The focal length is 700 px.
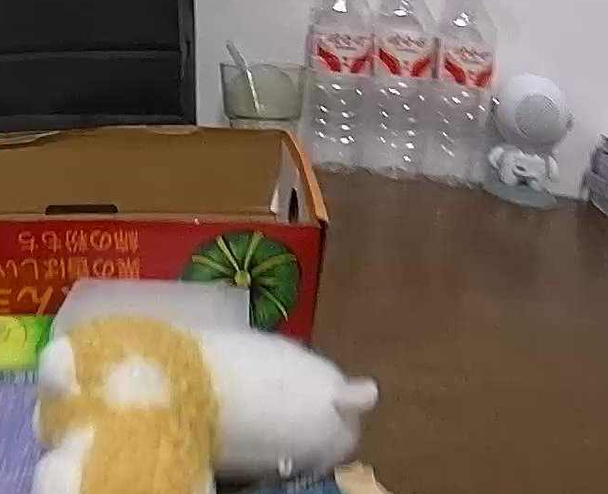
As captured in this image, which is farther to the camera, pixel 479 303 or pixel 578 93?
pixel 578 93

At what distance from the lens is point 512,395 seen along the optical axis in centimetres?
34.7

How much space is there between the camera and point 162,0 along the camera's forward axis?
599mm

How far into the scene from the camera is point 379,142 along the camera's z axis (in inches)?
28.66

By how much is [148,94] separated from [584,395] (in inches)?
17.96

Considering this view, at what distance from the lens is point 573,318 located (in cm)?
44.8

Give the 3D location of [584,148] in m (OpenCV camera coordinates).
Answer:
(0.327, -0.126, 0.762)

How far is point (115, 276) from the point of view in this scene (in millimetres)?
332

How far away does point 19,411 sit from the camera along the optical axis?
26.5 centimetres

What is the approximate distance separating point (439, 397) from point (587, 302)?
205mm

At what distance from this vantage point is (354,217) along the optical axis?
589 millimetres

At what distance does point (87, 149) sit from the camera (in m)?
0.53

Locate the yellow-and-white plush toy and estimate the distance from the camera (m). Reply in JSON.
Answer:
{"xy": [140, 464], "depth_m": 0.185}

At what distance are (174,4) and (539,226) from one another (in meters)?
0.38

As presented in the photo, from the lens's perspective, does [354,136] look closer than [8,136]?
No

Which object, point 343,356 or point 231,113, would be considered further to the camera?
point 231,113

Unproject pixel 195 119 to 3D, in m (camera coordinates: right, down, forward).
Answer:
(-0.104, -0.130, 0.693)

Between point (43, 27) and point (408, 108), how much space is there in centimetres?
36.4
